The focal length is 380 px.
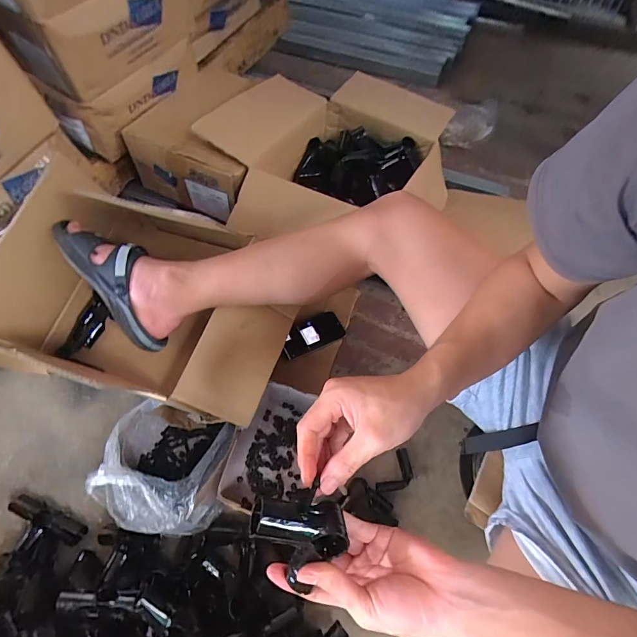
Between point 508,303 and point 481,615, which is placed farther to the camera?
point 508,303

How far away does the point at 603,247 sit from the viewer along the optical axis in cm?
31.5

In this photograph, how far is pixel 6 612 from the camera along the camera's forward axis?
517 millimetres

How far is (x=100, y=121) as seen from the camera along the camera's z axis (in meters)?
0.796

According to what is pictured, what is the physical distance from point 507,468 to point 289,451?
14.21 inches

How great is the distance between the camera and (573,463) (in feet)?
1.181

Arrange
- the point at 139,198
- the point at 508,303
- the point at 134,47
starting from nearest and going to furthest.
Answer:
the point at 508,303 < the point at 134,47 < the point at 139,198

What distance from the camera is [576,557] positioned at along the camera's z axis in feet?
1.315

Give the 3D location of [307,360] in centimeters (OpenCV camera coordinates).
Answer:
(-2.4, 8.8, 77.5)

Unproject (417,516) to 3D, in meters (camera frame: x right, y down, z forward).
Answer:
(0.168, 0.340, 0.630)

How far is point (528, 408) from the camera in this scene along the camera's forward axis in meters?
0.484

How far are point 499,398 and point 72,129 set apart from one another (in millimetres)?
956

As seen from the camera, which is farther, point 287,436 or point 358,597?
point 287,436

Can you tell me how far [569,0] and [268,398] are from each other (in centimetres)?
164.1

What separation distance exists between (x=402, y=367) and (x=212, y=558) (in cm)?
49.4

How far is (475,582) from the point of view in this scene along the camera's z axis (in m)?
0.296

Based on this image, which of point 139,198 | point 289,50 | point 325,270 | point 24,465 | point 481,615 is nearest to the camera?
point 481,615

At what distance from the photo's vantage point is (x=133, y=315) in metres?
0.574

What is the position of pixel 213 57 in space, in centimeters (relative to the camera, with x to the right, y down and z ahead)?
(-28.5, -70.2, 104.3)

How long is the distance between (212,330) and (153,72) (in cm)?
67.6

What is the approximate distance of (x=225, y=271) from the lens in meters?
0.571

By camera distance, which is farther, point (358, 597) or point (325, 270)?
point (325, 270)

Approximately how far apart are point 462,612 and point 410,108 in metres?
1.267
